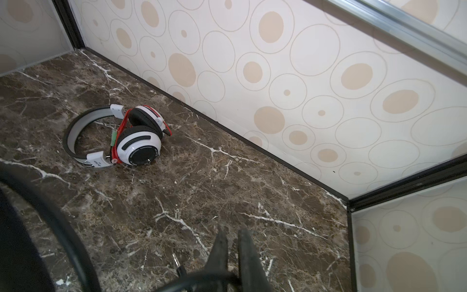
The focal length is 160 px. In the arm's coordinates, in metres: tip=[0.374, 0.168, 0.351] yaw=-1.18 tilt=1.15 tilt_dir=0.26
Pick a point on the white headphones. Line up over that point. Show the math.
White headphones: at (134, 141)
Spot straight below the gripper: (187, 269)
Gap right in the picture ~ -0.160 m
Gap up in the picture ~ 0.216 m
Picture right, in the arm's axes = (cos(yaw), sin(yaw)) = (cos(-1.18), sin(-1.18)) = (0.381, -0.925)
Picture up, in the arm's axes = (-sin(yaw), cos(yaw)) = (0.925, 0.381)
Move = gap right * picture right + gap up * picture up = -0.160 * (0.381, -0.925) + 0.216 * (0.925, 0.381) = (0.139, 0.230) m
New position = tip + move = (0.374, 0.168) + (0.139, 0.230) = (0.513, 0.398) m
Length of the move = sqrt(0.139**2 + 0.230**2) = 0.269 m
Already lined up (within 0.02 m)? 0.269 >= 0.02, so no
